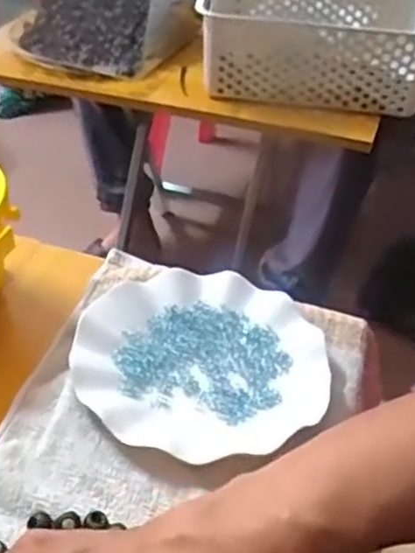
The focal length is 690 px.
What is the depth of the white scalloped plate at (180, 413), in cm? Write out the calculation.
Opposite edges: (69, 368), (330, 370)
Physical span ≈ 19.6 cm
Span in the image = √((330 - 69)² + (370 - 368)²) = 261 px
Distance = focal length × physical span / span in the image = 690 × 19.6 / 261 = 51.8 cm
